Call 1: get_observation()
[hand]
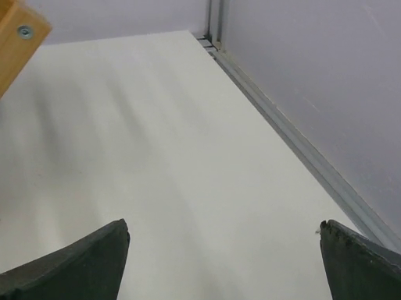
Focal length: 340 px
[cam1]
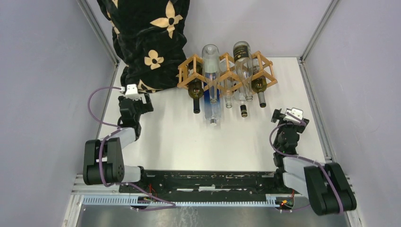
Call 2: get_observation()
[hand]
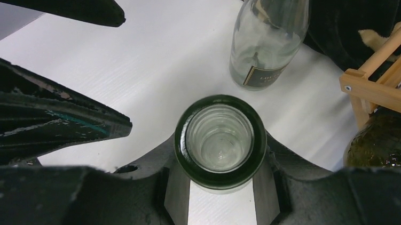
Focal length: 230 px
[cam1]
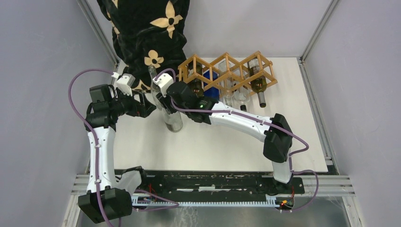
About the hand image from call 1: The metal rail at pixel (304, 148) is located 12 inches from the end effector's fingertips.
